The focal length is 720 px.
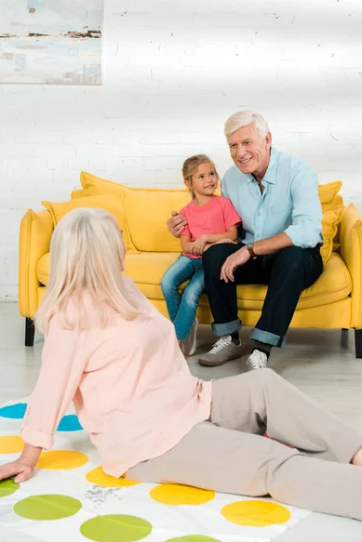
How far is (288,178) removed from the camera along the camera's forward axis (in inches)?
120

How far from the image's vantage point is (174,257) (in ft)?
11.4

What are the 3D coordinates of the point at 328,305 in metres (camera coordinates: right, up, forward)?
(0.63, -0.15, 3.10)

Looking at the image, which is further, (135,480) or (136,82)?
(136,82)

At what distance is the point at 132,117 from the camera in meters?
4.41

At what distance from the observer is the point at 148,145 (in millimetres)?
4422

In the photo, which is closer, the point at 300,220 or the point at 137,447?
the point at 137,447

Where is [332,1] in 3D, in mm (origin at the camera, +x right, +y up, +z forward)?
(886, 1576, 4216)

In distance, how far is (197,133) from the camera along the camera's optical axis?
438 centimetres

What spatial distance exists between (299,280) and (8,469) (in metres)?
1.47

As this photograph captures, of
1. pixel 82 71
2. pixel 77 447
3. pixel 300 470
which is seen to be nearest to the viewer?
pixel 300 470

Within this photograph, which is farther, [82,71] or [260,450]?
[82,71]

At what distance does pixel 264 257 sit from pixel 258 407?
4.15 feet

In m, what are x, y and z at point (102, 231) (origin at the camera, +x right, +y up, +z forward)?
(-0.18, 0.09, 1.66)

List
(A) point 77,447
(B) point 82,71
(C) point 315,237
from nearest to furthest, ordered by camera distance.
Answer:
(A) point 77,447, (C) point 315,237, (B) point 82,71

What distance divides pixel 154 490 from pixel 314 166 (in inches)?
116

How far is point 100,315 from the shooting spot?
67.4 inches

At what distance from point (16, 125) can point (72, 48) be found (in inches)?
22.9

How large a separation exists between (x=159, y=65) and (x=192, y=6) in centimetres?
39

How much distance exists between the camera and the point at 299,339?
3.63m

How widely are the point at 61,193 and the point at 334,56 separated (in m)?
1.85

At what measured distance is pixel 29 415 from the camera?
5.68ft

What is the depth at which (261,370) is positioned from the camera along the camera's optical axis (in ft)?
6.05
